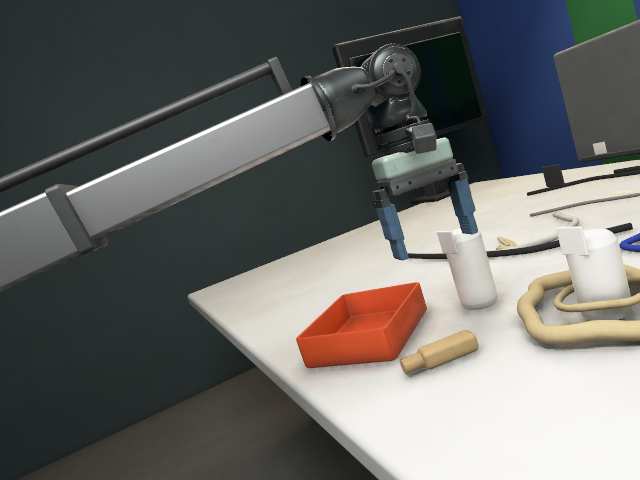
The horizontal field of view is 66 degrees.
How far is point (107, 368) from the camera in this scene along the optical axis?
2.718 m

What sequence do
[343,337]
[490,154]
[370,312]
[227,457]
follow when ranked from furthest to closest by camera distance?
[490,154]
[227,457]
[370,312]
[343,337]

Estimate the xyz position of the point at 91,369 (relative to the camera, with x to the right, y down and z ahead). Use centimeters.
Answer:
(-125.4, 71.1, 268.7)

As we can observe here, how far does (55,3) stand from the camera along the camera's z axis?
2596mm

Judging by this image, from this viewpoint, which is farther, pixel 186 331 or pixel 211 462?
pixel 186 331

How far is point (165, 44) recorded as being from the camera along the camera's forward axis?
9.235 feet

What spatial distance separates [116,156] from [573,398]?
266.8 cm

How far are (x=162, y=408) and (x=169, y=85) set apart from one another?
1.868 metres

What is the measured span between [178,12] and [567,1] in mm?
2268

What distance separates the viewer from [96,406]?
2.699 m

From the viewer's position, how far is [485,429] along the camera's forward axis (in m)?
0.553

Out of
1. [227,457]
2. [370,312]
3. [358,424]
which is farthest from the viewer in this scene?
[227,457]

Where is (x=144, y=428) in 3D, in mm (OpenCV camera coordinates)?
(-959, 1030, 2676)

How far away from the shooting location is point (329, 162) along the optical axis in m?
3.225

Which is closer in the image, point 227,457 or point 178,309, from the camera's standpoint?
point 227,457

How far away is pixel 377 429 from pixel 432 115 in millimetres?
2112

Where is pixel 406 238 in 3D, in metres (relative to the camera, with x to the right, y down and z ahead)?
(0.307, -0.005, 1.740)

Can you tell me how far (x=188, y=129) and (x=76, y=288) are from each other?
108.5 cm

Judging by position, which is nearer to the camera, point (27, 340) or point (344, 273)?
point (344, 273)

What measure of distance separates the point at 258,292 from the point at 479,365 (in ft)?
3.418

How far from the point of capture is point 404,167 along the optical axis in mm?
615

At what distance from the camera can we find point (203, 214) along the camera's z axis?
2911 mm

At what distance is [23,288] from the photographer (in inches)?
100.65
